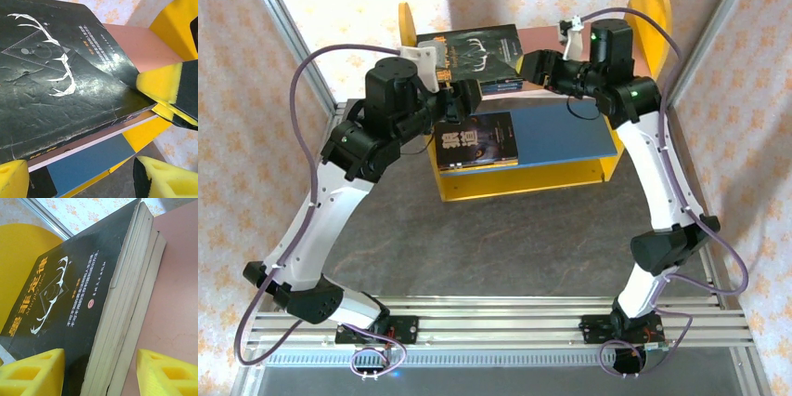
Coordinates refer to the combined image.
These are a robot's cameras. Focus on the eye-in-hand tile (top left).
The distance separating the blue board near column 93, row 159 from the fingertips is 16.0 inches.
